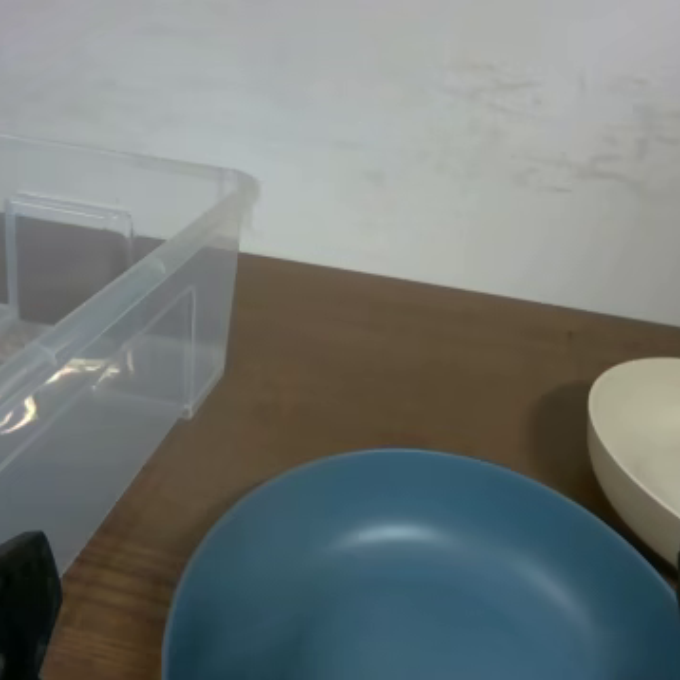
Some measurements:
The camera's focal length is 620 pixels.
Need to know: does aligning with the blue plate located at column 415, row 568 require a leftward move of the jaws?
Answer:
No.
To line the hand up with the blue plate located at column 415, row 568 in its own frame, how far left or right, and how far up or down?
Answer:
Shift 3.0 centimetres to the right and 16.2 centimetres down.
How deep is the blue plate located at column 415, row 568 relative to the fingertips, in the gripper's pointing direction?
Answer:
Something like 16.2 centimetres.
